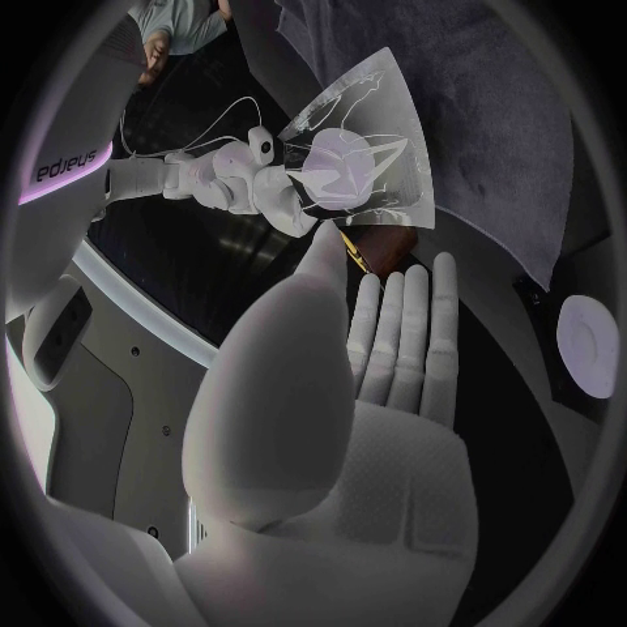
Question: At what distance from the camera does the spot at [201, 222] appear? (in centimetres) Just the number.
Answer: 109

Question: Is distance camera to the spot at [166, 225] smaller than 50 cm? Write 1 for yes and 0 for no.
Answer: 0

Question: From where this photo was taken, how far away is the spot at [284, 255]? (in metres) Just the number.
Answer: 1.44

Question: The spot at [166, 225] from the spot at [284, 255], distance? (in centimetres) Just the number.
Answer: 98

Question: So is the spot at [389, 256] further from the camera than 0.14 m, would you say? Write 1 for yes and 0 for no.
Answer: 1

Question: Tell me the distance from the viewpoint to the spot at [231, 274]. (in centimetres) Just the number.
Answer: 140

